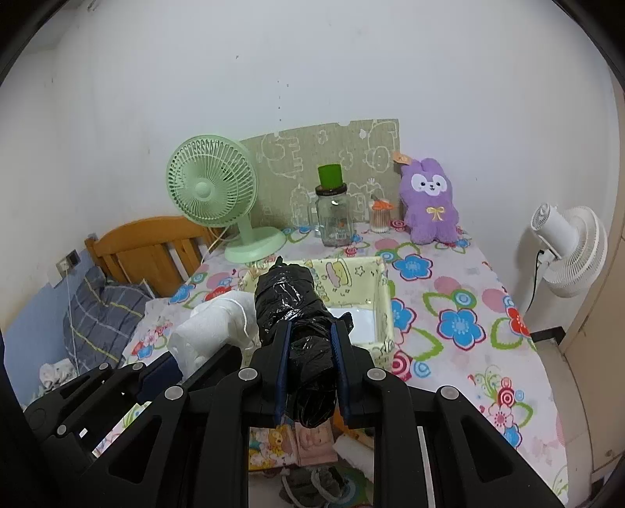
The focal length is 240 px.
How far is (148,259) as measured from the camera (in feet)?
2.86

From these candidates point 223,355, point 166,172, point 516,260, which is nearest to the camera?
point 223,355

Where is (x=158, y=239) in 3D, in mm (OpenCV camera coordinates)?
(-594, -111, 797)

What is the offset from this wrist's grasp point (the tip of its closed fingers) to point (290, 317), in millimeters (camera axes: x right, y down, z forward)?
(-13, -9, 2)

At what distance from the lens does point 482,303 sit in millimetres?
330

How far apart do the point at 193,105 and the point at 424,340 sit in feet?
2.67

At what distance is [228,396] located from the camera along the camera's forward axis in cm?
6.6

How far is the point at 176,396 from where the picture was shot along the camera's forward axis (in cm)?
6.2

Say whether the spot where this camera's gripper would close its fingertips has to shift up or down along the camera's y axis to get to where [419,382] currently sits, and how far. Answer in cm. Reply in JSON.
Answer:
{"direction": "down", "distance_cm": 10.6}

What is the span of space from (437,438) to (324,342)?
68 mm

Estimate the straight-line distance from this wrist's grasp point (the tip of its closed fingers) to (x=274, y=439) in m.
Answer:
0.17

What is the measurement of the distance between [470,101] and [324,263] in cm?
59.9

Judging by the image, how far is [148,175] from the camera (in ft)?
2.24

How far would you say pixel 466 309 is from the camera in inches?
13.02

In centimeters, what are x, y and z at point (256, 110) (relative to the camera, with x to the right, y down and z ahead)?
(-14.7, -42.6, 53.9)

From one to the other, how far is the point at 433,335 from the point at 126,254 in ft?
3.96

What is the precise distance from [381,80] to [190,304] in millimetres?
701

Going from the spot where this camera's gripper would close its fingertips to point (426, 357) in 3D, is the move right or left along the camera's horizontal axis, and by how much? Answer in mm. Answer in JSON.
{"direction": "right", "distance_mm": 155}

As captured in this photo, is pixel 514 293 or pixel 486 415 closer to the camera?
pixel 486 415

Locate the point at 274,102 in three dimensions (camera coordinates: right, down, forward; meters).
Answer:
(-0.095, -0.437, 0.522)

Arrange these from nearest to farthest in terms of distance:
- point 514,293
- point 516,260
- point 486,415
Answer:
point 486,415, point 516,260, point 514,293

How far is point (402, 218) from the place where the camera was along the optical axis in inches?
25.45

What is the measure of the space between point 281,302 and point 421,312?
0.29 m

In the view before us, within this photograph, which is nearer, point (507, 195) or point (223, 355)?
point (223, 355)

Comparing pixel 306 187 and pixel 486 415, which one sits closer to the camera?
pixel 486 415

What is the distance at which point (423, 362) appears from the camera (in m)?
0.28

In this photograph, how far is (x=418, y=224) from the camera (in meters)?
0.50
